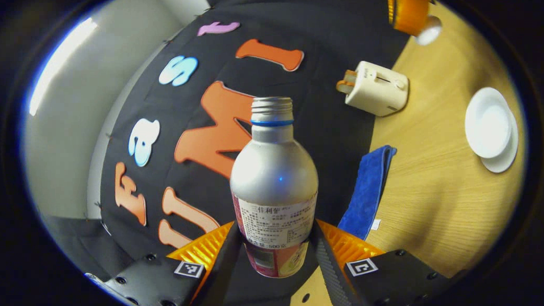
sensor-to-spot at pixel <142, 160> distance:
520 mm
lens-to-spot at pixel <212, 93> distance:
551 mm
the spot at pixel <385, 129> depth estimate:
412 mm
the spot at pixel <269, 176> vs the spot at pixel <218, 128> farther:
the spot at pixel <218, 128>
